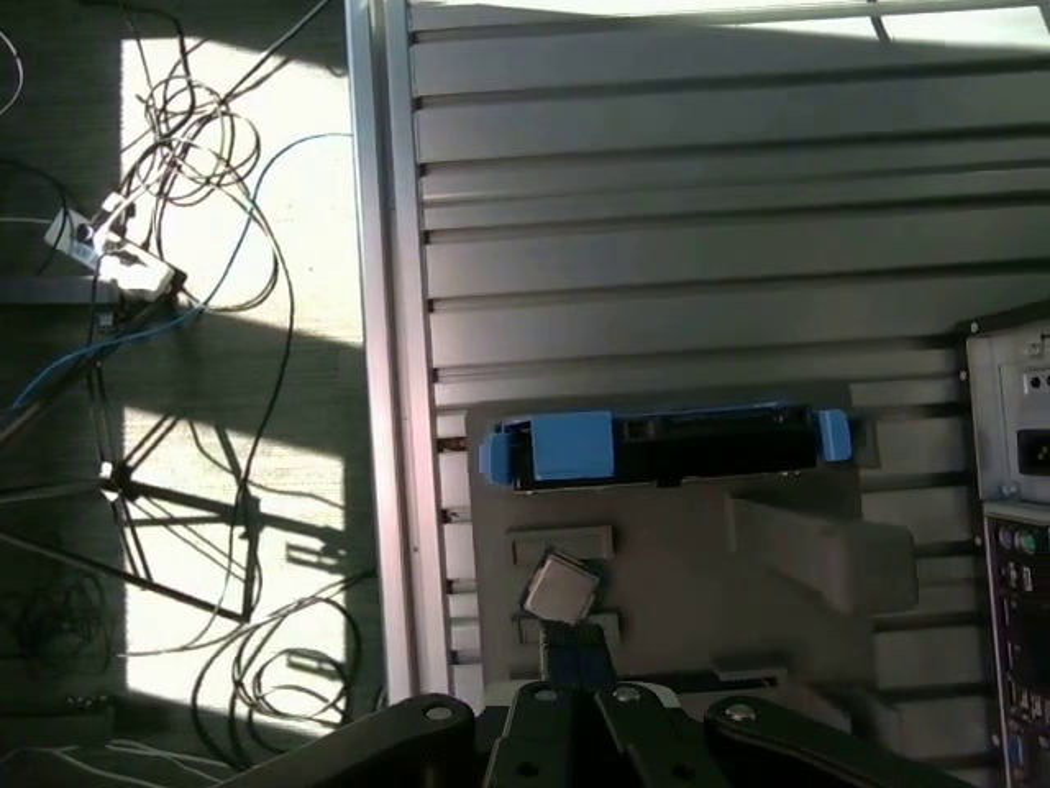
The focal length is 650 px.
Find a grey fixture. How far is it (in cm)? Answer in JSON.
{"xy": [804, 558], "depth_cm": 25.1}
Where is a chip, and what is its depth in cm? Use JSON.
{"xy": [561, 585], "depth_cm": 34.5}
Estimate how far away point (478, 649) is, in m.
0.367
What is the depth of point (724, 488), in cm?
36.0
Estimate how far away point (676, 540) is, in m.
0.359
